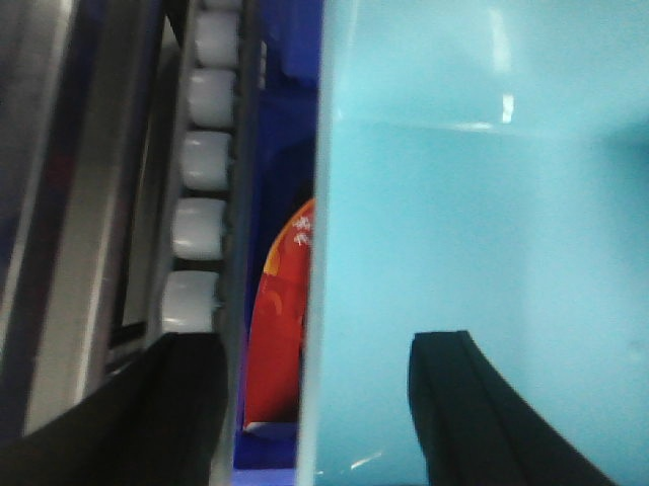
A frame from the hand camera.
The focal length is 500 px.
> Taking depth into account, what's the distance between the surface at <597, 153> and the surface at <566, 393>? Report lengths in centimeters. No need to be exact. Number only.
12
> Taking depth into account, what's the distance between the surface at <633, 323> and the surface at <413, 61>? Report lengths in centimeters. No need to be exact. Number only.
16
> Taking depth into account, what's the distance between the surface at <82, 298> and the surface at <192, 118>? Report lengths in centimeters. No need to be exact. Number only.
11
